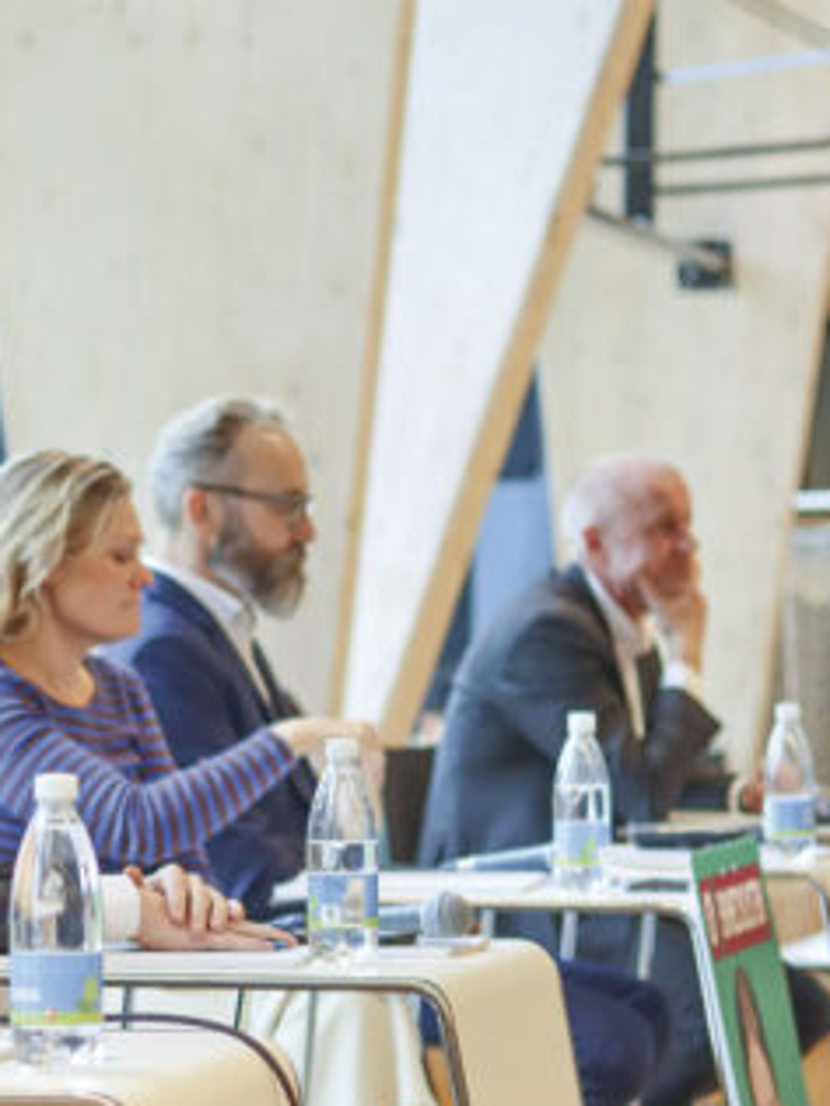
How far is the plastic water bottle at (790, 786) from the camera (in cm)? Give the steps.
Edges: (790, 701), (790, 852)
Actual span ≈ 25.5 cm
Span in pixels = 852 − 701 = 151 px
Focal length ≈ 5400 px
Distance from the camera = focal length × actual span ÷ span in pixels = 5400 × 25.5 ÷ 151 = 911.9 cm
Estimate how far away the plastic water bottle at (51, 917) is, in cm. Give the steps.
Edges: (56, 773), (56, 1058)
Actual span ≈ 22.8 cm
Span in pixels = 1058 − 773 = 285 px
Distance from the camera = focal length × actual span ÷ span in pixels = 5400 × 22.8 ÷ 285 = 432.0 cm
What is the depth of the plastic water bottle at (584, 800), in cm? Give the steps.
Edges: (586, 711), (579, 887)
Actual span ≈ 25.8 cm
Span in pixels = √((586 − 579)² + (887 − 711)²) = 176 px
Distance from the camera = focal length × actual span ÷ span in pixels = 5400 × 25.8 ÷ 176 = 791.6 cm
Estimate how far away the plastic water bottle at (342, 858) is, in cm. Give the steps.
Edges: (343, 736), (339, 954)
Actual span ≈ 22.7 cm
Span in pixels = √((343 − 339)² + (954 − 736)²) = 218 px
Distance from the camera = focal length × actual span ÷ span in pixels = 5400 × 22.7 ÷ 218 = 562.3 cm
